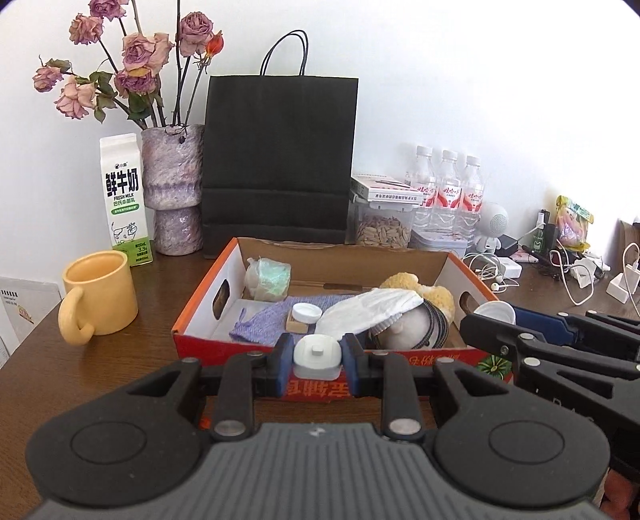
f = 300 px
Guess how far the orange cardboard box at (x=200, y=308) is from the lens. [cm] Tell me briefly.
Roughly 27.1 cm from the viewpoint.

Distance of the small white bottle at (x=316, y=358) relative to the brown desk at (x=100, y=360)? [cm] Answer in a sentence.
I'd say 28.8 cm.

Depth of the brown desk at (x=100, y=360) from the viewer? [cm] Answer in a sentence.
I'd estimate 25.9 cm.

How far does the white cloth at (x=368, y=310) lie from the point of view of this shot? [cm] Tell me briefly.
Somewhere near 27.5 cm.

